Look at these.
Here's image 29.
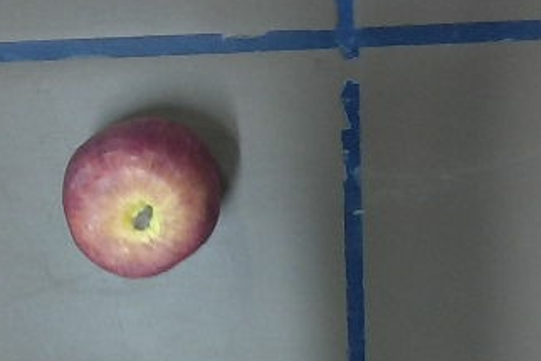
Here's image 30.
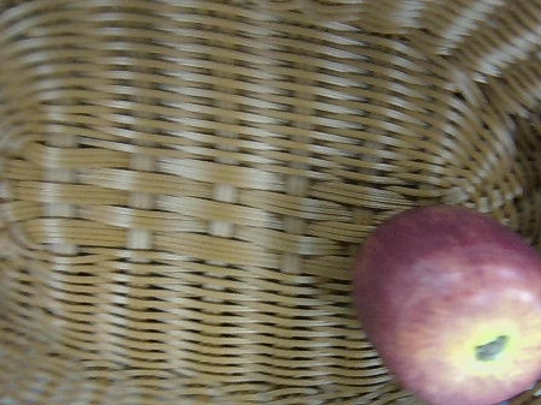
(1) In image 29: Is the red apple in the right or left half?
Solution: left
